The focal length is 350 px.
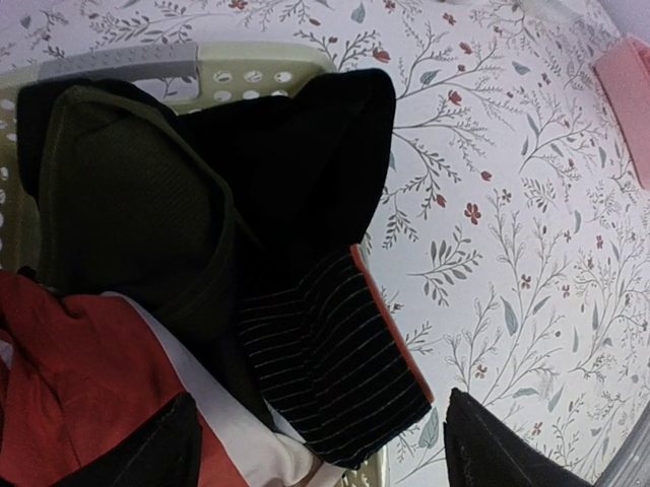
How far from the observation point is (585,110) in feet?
1.11

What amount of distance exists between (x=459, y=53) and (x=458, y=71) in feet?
0.09

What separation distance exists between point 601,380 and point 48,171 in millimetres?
487

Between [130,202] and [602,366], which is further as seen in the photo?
[602,366]

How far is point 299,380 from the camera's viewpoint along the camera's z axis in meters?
0.12

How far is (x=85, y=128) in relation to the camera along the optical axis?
0.357ft

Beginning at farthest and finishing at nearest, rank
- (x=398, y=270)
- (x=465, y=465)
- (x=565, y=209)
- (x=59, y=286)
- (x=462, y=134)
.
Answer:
(x=565, y=209), (x=462, y=134), (x=398, y=270), (x=59, y=286), (x=465, y=465)

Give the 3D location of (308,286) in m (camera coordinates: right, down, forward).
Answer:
(-0.005, 0.018, 0.132)

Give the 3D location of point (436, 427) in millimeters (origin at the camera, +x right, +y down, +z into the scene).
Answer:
(83, 138, 218)

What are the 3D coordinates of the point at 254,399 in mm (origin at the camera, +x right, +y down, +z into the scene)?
(-27, 65, 128)

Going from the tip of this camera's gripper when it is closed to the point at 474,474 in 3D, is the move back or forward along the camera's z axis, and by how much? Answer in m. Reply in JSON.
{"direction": "back", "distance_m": 0.020}

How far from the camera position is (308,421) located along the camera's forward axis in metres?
0.12

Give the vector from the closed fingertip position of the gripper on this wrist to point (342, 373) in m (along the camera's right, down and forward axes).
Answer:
(0.007, -0.003, 0.024)

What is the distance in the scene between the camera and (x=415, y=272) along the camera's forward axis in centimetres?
23.3

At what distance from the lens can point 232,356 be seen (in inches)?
5.18

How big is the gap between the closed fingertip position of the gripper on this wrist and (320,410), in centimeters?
2.7

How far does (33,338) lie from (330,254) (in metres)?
0.14

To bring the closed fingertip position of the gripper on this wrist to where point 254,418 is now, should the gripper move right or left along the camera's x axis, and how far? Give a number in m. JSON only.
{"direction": "left", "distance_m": 0.026}

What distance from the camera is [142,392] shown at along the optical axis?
11.3cm

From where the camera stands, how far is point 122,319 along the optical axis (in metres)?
0.12

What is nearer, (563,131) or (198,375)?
(198,375)

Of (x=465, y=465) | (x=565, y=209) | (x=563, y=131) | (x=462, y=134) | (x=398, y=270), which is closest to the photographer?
(x=465, y=465)

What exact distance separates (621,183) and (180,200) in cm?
50.3

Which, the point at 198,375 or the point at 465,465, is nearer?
the point at 465,465

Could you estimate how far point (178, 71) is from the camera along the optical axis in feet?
0.44

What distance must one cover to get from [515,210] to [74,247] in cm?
30.9

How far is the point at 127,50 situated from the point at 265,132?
0.253 ft
